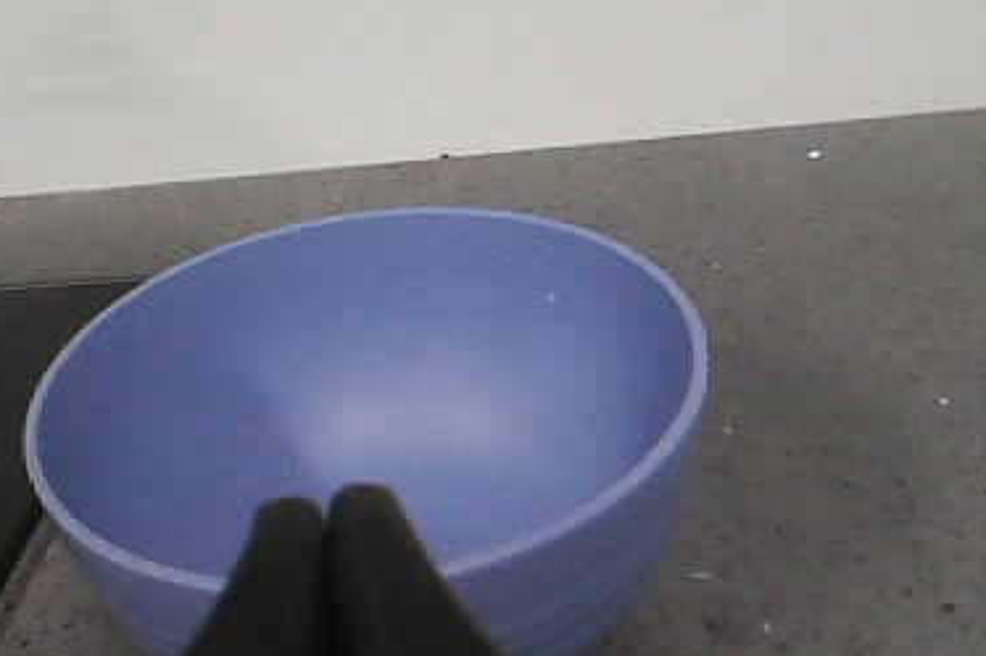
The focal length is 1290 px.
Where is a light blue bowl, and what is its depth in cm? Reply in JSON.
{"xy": [494, 364], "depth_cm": 34.0}
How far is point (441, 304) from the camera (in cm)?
34.3
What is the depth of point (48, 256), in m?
0.535
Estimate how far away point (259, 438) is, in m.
0.334
